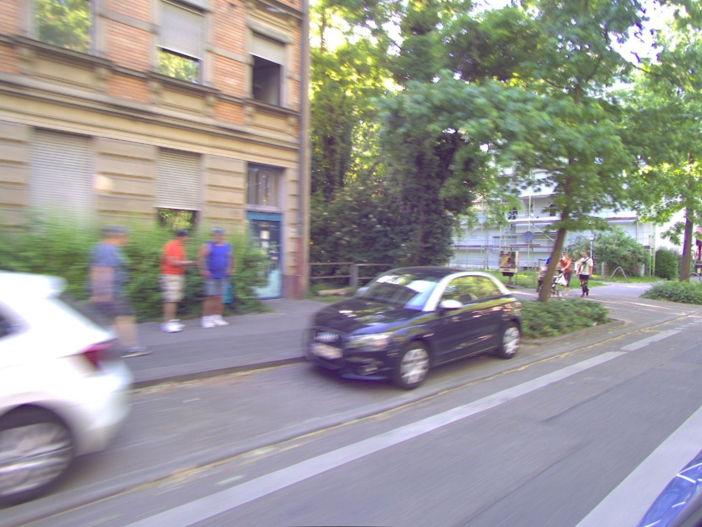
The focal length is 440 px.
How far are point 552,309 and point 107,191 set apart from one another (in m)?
9.88

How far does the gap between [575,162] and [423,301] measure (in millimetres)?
4902

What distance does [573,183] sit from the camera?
10256mm

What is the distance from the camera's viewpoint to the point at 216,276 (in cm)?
804

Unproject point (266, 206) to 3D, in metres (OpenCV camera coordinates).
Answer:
(-2.33, -1.51, 11.84)

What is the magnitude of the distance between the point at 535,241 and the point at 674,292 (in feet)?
63.7

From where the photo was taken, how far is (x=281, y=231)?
12.2 meters

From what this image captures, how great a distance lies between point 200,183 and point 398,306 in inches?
271

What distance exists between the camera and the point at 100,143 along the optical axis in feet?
29.2

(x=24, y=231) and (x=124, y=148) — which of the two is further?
(x=124, y=148)

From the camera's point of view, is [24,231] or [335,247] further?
[335,247]

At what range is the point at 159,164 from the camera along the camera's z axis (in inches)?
390

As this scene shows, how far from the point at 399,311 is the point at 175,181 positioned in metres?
7.04

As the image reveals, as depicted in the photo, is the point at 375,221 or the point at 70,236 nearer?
the point at 70,236

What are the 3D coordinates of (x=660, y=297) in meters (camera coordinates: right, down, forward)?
(11.79, 1.25, 16.93)

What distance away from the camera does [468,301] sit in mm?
6256

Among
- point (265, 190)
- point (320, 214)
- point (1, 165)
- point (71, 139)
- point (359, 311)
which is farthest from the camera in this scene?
point (320, 214)

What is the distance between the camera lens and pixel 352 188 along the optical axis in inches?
607

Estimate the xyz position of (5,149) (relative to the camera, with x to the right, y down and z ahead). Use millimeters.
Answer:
(-6352, -2005, 7824)

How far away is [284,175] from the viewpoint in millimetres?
12091

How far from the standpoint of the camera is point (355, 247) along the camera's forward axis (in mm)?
15265

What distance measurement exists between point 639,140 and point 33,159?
13.2 metres

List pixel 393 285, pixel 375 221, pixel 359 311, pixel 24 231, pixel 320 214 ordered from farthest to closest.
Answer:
pixel 320 214 > pixel 375 221 > pixel 24 231 > pixel 393 285 > pixel 359 311
